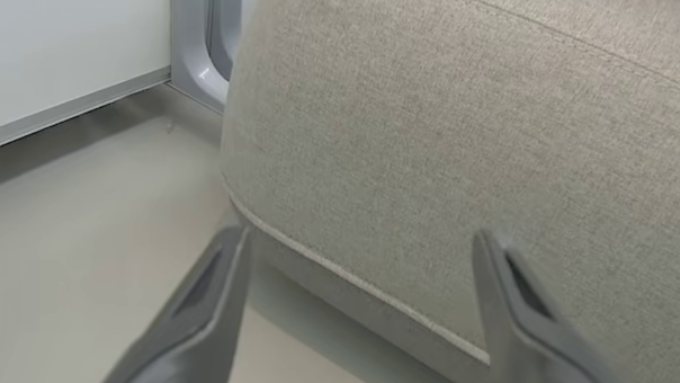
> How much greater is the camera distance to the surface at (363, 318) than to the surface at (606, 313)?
About 0.134m
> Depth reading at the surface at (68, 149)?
About 0.638m
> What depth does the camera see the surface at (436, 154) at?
About 0.334m
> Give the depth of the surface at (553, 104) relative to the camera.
About 0.301m
